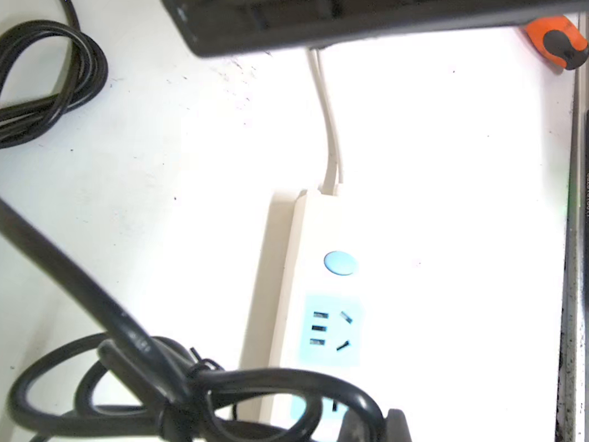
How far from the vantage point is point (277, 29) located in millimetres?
76

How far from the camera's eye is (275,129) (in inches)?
9.60

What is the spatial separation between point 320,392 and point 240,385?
21 mm

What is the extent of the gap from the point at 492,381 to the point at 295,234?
17.4 cm

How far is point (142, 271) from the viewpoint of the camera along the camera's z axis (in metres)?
0.210

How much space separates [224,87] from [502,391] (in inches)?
10.63

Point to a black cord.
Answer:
[189,392]

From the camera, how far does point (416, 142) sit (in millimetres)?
269

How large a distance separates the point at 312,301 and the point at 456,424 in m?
0.134

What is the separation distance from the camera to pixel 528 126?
0.999ft

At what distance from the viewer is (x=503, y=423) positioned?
0.784ft

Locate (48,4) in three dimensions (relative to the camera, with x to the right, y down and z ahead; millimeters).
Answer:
(-125, -108, 229)

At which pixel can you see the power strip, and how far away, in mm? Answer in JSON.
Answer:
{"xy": [316, 270], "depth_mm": 203}

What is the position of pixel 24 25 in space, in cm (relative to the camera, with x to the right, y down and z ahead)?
(-12.6, -8.8, 21.1)

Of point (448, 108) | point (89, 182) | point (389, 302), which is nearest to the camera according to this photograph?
point (89, 182)

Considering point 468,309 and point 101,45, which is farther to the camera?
point 468,309

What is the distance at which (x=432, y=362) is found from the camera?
0.236 m

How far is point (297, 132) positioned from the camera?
24.7 centimetres

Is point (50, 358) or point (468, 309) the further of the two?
point (468, 309)
